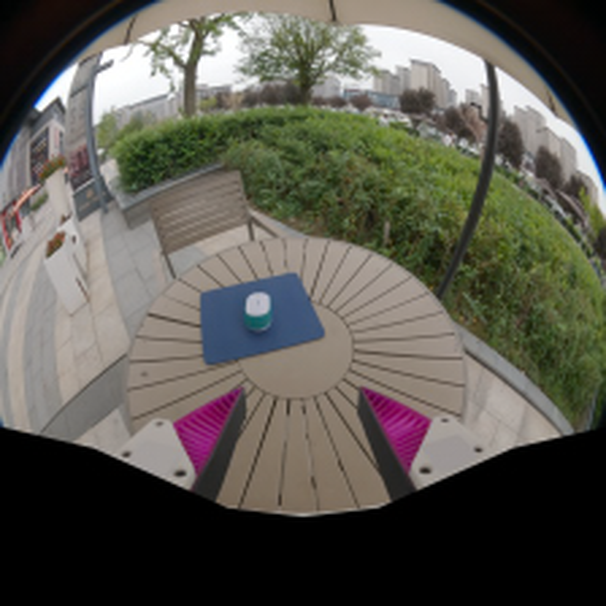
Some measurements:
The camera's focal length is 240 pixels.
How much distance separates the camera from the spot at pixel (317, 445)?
approximately 34.0 centimetres
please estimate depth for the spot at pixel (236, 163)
approximately 239.1 centimetres
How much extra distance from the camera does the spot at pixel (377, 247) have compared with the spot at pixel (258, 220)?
approximately 69.5 centimetres
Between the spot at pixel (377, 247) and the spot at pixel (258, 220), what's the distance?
approximately 106.7 centimetres
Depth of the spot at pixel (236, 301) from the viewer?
approximately 54.4 centimetres
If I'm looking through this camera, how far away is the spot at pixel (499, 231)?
approximately 112.1 centimetres
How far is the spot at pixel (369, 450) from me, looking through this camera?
approximately 33.0 centimetres
